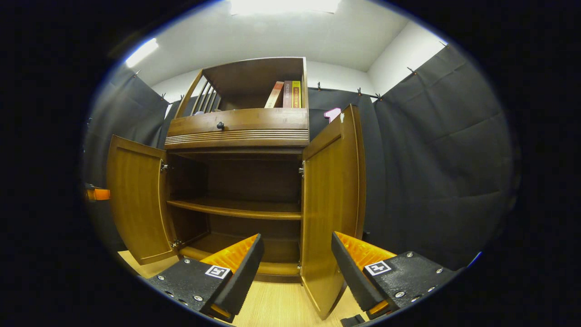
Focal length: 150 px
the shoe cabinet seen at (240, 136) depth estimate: 18 in.
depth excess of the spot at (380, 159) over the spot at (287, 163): 7 in.
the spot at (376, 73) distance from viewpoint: 63 in.
